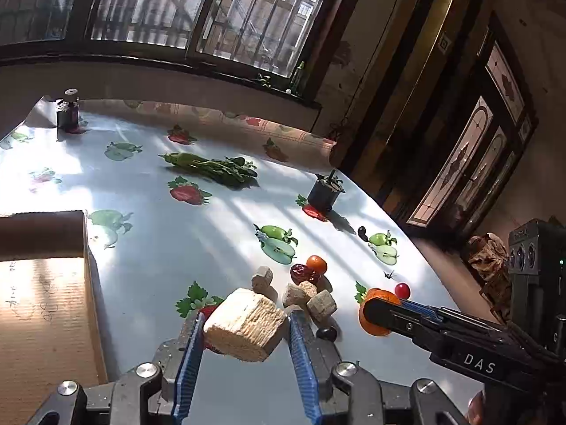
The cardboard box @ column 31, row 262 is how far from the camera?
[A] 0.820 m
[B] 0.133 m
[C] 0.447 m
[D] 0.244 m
D

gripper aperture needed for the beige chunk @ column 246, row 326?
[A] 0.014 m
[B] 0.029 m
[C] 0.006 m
B

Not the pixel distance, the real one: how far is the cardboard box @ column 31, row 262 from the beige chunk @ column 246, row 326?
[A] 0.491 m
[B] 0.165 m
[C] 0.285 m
C

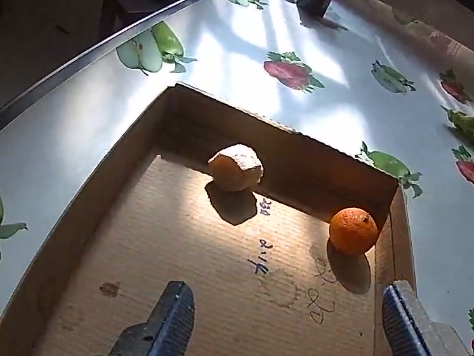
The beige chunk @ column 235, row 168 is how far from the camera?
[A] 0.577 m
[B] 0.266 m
B

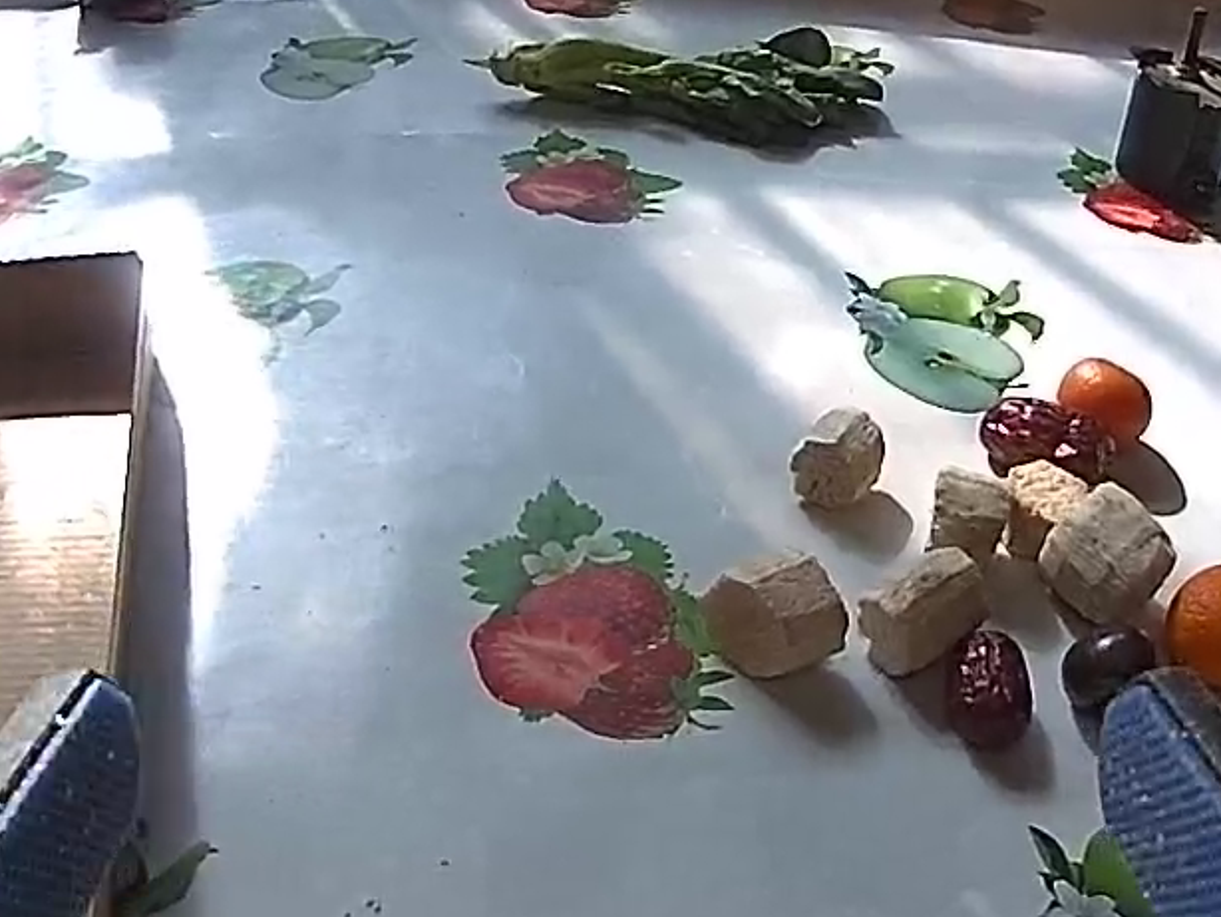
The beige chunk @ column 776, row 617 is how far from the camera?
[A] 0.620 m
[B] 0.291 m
B

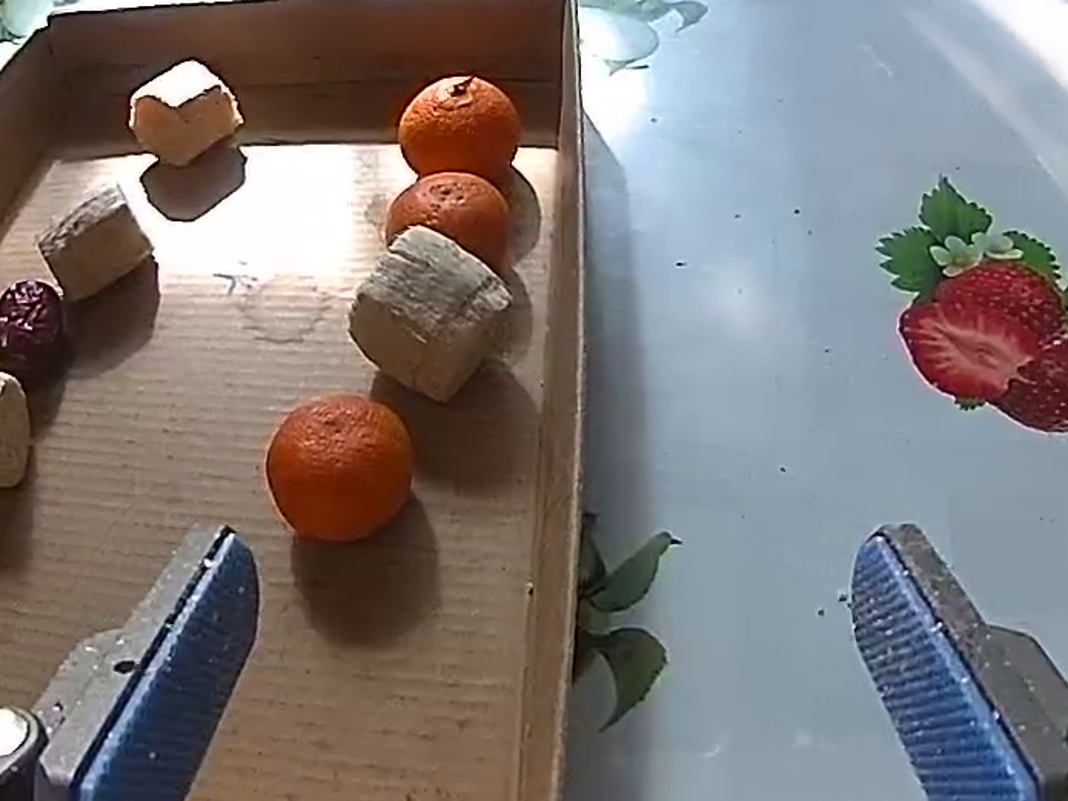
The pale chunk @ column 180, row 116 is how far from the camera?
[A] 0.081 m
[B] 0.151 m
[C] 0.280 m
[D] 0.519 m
C

